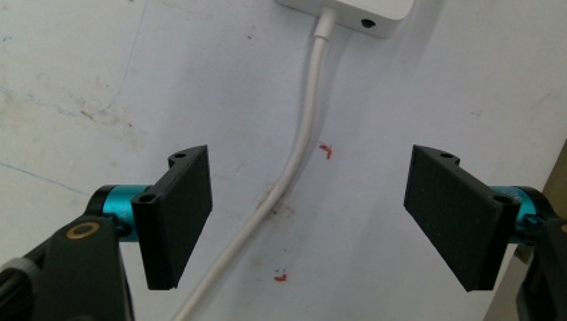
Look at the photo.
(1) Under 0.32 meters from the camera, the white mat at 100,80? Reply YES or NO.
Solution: YES.
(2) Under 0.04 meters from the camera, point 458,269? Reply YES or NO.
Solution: NO.
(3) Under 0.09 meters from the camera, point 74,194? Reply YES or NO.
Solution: NO.
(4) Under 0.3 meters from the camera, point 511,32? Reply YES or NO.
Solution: YES.
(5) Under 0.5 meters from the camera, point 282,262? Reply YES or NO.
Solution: YES.
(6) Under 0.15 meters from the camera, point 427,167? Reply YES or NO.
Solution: YES.
